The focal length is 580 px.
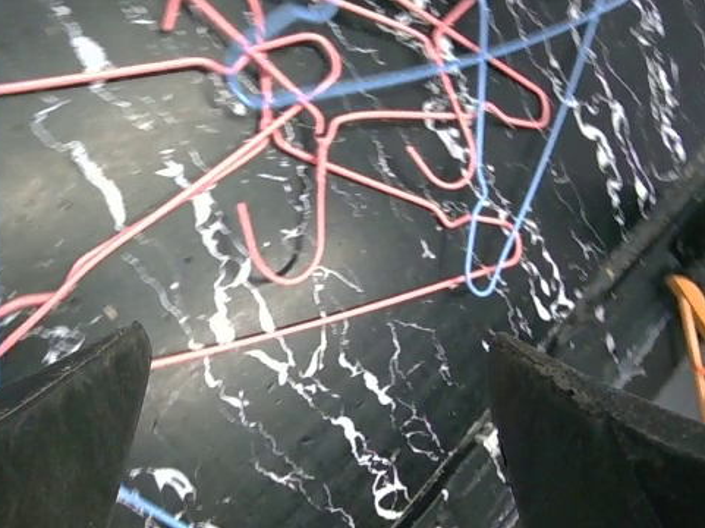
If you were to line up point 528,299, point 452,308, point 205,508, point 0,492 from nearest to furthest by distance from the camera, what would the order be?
point 0,492 < point 205,508 < point 452,308 < point 528,299

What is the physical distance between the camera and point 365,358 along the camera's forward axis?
1.260ft

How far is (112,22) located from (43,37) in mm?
37

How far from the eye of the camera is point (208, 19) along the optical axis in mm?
332

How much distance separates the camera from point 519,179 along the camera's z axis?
18.44 inches

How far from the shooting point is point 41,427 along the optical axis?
0.301ft

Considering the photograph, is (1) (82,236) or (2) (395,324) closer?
(1) (82,236)

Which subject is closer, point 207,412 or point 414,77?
point 207,412

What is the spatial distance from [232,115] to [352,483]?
24.6cm

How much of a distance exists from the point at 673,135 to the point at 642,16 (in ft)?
0.392

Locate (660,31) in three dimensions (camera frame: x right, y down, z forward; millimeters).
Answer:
(304, -230, 585)

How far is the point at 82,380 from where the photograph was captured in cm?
10.8

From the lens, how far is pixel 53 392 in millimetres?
97

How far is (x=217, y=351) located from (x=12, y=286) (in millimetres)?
112

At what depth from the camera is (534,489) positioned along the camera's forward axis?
0.384 feet

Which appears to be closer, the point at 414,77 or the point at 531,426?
the point at 531,426

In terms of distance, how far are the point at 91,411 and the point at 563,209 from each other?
17.92 inches

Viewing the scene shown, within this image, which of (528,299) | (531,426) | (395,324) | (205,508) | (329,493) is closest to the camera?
(531,426)

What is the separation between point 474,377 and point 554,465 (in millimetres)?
337

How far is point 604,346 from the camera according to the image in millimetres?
525

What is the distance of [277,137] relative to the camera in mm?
348

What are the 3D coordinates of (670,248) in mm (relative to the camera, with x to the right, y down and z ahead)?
(315, -15, 584)

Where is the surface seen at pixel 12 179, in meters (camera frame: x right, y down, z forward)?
(-0.169, -0.042, 0.275)
